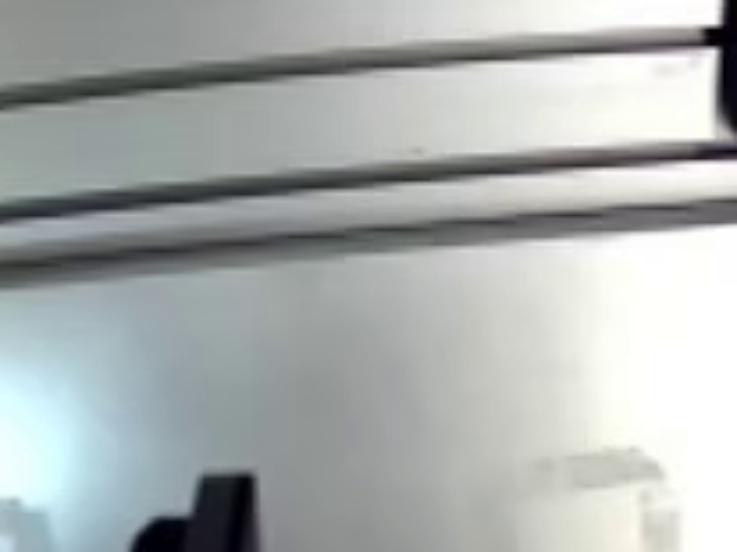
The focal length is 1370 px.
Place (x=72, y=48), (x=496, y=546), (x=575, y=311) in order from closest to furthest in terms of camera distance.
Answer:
(x=72, y=48) < (x=575, y=311) < (x=496, y=546)

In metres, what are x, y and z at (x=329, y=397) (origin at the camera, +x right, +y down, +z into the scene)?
(-0.017, 0.053, 0.603)

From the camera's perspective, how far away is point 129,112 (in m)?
0.558

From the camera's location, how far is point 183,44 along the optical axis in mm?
548

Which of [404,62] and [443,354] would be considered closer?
[404,62]

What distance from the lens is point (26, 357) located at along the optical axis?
58.7cm

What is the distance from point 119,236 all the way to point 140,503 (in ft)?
0.420

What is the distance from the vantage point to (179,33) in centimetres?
54.8

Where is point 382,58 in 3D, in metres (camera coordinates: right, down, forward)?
(0.006, -0.090, 0.562)

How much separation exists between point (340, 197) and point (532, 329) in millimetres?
102

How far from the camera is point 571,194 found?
1.915 ft

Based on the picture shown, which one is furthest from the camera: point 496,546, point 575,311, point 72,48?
point 496,546

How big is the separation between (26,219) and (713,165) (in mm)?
297

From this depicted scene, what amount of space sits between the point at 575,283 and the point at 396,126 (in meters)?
0.103

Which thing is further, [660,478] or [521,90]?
[660,478]

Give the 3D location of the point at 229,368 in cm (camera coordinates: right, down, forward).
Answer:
(-6.1, 4.0, 59.5)

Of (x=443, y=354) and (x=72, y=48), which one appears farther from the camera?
(x=443, y=354)

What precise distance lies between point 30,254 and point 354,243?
0.140m

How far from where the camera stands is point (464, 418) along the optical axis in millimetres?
611

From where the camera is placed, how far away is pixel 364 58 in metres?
0.561

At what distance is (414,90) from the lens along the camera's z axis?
562 mm

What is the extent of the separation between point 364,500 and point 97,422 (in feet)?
0.418

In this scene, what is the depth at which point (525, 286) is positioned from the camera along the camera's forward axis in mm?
587
